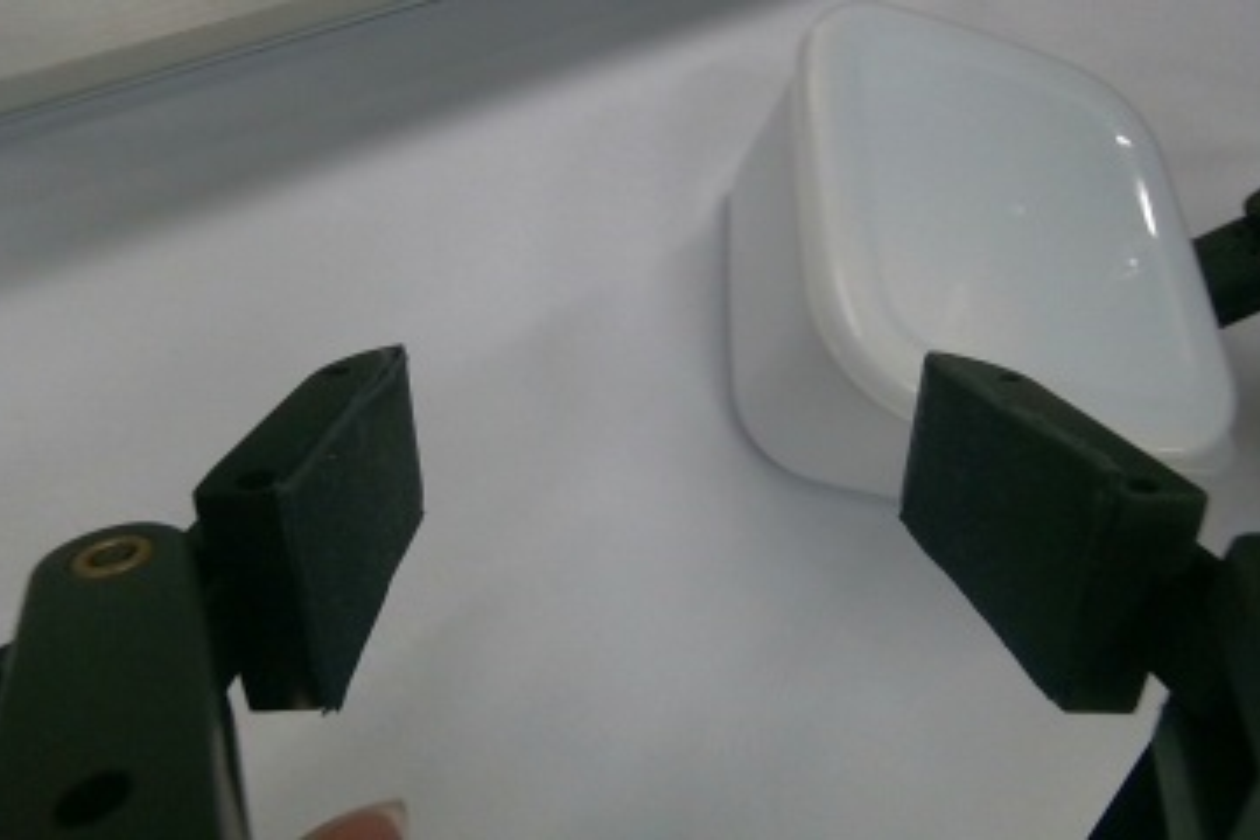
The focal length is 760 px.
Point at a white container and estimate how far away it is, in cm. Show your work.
Position in the image: (960, 225)
Edge pixels: (734, 261), (1181, 226)
Span in pixels = √((1181 - 734)² + (261 - 226)²) = 448 px
True span ≈ 12.1 cm
Distance = focal length × true span / span in pixels = 760 × 12.1 / 448 = 20.5 cm
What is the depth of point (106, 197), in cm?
18.7
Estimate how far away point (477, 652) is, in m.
0.17
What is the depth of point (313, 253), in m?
0.20
